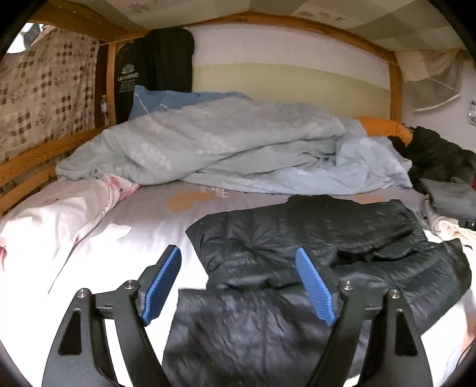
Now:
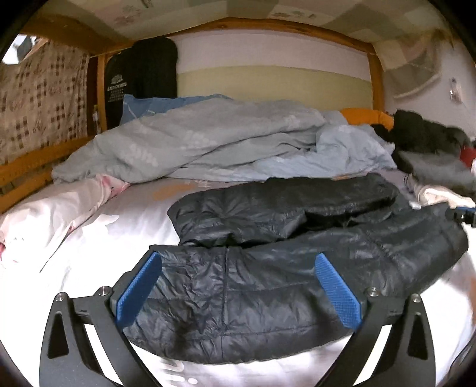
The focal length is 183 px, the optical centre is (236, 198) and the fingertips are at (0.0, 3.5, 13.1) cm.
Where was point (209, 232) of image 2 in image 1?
[243, 274]
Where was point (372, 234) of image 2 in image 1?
[395, 277]
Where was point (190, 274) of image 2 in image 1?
[227, 324]
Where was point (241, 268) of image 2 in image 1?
[279, 317]
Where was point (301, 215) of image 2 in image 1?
[333, 254]
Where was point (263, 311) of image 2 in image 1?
[300, 360]
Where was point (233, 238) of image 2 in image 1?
[270, 283]
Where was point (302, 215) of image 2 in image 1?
[333, 254]
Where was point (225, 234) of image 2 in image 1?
[261, 280]
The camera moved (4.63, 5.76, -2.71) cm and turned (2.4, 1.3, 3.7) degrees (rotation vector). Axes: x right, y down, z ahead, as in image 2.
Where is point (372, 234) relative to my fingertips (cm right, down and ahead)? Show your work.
Match in image 1: (395, 277)
Lens distortion: too large to triangulate
Depth by eye ≈ 18.8 cm
Right of the camera ≈ 17.8 cm
Down from the camera ≈ 4.7 cm
Offset = (right, down, depth) − fingertips = (17.8, 4.7, 18.8) − (0.0, 3.5, 13.1) = (17.8, 1.2, 5.7) cm
Between the fingers? no
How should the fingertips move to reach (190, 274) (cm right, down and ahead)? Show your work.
Match in image 1: (227, 324)
Lens distortion: too large to triangulate
Depth by eye ≈ 18.2 cm
Right of the camera ≈ -5.0 cm
Down from the camera ≈ 8.2 cm
Offset = (right, down, depth) − fingertips = (-5.0, 8.2, 18.2) − (0.0, 3.5, 13.1) = (-5.0, 4.7, 5.1) cm
Between the fingers? no
